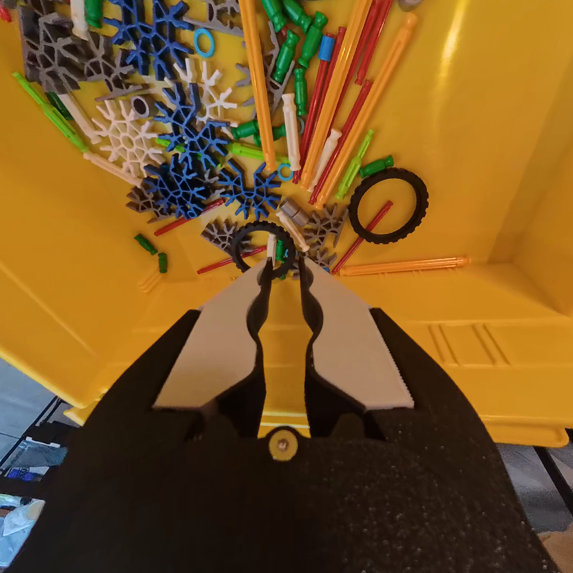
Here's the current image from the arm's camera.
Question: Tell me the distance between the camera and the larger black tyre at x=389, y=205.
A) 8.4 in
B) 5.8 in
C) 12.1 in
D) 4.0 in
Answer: B

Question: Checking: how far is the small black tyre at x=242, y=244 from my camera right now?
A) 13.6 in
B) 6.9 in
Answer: B

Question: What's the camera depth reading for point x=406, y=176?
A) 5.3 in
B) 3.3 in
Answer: A

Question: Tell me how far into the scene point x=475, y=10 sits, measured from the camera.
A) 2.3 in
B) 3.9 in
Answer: B

